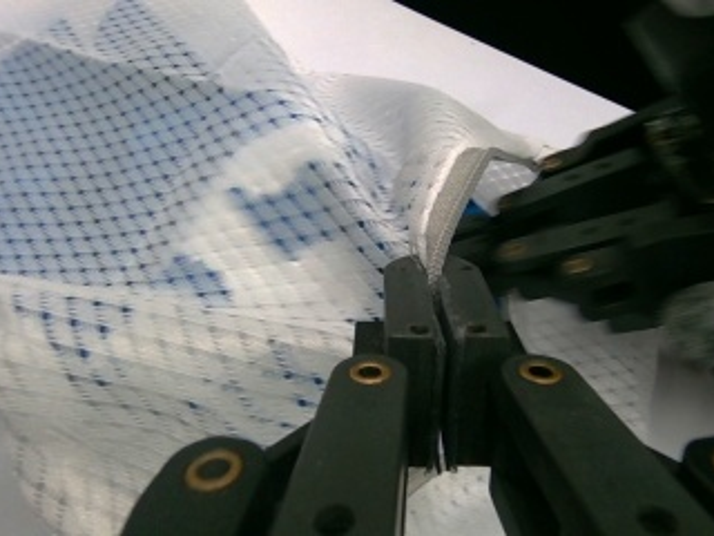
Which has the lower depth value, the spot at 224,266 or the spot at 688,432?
spot at 224,266

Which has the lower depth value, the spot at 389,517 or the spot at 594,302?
spot at 389,517

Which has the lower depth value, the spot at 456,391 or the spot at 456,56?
spot at 456,391

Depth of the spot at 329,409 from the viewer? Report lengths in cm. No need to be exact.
6

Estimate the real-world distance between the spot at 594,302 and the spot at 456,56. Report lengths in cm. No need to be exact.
31

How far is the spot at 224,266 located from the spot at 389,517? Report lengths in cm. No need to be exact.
12

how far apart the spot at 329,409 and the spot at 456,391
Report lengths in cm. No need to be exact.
2

